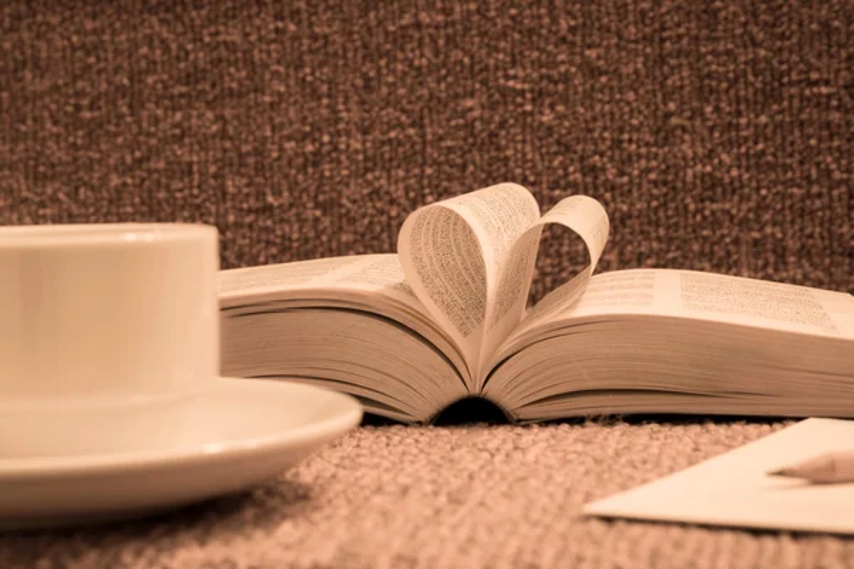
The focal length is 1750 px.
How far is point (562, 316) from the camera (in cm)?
74.9
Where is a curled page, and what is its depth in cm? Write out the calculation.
Position in the image: (464, 256)
Endpoints: (441, 325), (487, 188)
Size in the image = sqrt((487 - 441)**2 + (325 - 188)**2) = 145 px
True size ~ 6.3 cm
Depth = focal length * true size / size in the image = 1750 * 6.3 / 145 = 76.0 cm
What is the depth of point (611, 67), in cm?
100.1
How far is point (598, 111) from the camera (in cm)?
100.4
